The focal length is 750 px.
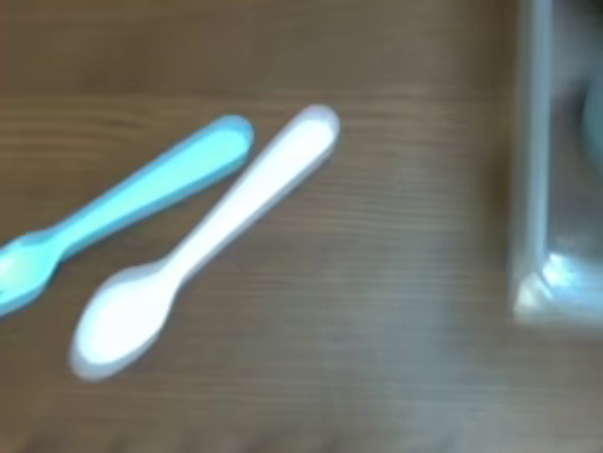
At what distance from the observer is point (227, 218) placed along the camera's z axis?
1.145 ft

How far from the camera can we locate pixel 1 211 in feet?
1.183

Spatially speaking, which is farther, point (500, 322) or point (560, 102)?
point (560, 102)

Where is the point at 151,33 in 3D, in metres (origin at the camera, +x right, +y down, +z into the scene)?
(-0.075, -0.096, 0.380)

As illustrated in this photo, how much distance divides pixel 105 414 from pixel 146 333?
40 millimetres

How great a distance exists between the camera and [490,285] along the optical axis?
0.335m

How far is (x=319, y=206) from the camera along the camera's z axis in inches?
13.81

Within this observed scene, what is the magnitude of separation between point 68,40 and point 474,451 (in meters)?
0.277

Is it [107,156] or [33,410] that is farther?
[107,156]

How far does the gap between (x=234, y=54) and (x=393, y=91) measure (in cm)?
8.1

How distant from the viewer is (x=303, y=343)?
0.335 metres

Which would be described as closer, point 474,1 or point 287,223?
point 287,223

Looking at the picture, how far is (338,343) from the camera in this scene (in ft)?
1.094

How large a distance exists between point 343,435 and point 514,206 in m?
0.130

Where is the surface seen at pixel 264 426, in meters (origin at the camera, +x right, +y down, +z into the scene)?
(-0.016, 0.087, 0.326)

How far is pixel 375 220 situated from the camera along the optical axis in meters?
0.347

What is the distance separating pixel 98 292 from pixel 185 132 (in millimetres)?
86

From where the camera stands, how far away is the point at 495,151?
1.154ft

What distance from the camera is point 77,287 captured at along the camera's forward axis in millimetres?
348

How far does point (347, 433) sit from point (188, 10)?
0.725 ft

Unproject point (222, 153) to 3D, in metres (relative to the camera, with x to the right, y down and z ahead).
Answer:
(-0.036, -0.034, 0.353)
